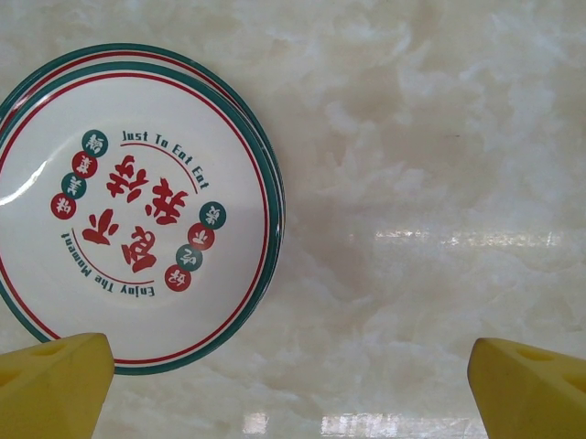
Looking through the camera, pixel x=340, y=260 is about 24 cm away.
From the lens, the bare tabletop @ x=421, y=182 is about 24 cm away.
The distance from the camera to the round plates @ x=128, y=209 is 22 cm.
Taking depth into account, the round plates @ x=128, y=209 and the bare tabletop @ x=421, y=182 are 19 cm apart.
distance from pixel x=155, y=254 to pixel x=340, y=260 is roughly 12 cm
